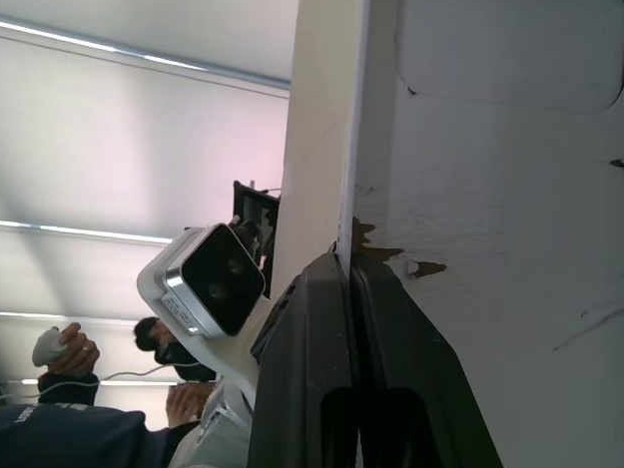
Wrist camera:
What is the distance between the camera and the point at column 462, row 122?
From the lens, the point at column 462, row 122 is about 12.4 centimeters away.

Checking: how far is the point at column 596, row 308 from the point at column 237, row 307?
Taking depth into account, the point at column 596, row 308 and the point at column 237, row 307 are 13.9 centimeters apart.

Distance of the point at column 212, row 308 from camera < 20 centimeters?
yes

